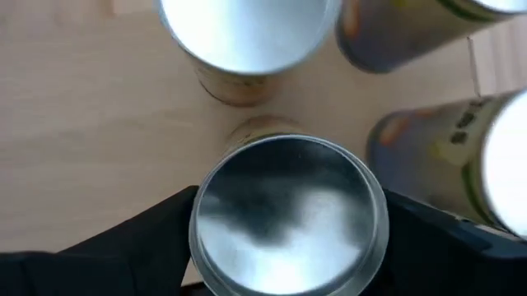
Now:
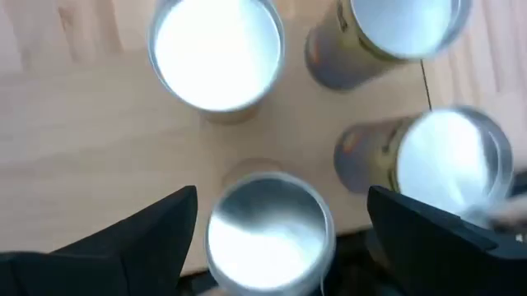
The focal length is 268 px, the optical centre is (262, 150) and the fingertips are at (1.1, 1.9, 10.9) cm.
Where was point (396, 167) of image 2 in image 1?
[480, 159]
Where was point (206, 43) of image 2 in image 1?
out of view
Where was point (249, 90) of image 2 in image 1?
[283, 55]
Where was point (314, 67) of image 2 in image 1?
[347, 43]
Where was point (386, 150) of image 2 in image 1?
[461, 138]
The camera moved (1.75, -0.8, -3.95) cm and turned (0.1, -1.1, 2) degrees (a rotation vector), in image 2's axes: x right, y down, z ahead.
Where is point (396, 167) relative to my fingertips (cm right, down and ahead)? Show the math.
In image 1: (480, 159)
Lens distortion: small
Without the rotation = (480, 159) rotated by (-0.1, 1.1, -2) degrees = (489, 152)
Parallax in x = 489 - 396 = 93 px
Pixels from centre = 489 - 262 = 227 px
Depth = (focal length × move right - pixels from centre × move ahead) / parallax = (268 × 1.75 - 227 × (-3.95)) / 93 = (469 - (-896.65)) / 93 = 1365.65 / 93 = 14.7 cm
Right of the camera = (x - centre x) × depth / focal length = (396 - 262) × 14.7 / 268 = 7.3 cm
Down from the camera = (y - centre y) × depth / focal length = (167 - 150) × 14.7 / 268 = 0.9 cm
Offset = (right, down, depth) - fingertips = (7.3, 0.9, 14.7) - (1.1, 1.9, 10.9) = (6.2, -1.0, 3.8) cm
If I closed now, would that point be between the fingertips? no
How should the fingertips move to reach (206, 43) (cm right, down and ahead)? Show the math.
In image 1: out of view, so can't triangulate
Estimated depth ≈ 12.8 cm
Right of the camera = (x - centre x) × depth / focal length = (206 - 262) × 12.8 / 268 = -2.7 cm
Down from the camera = (y - centre y) × depth / focal length = (43 - 150) × 12.8 / 268 = -5.1 cm
Offset = (right, down, depth) - fingertips = (-2.7, -5.1, 12.8) - (1.1, 1.9, 10.9) = (-3.8, -7.0, 1.9) cm
If I closed now, would that point be between the fingertips? no
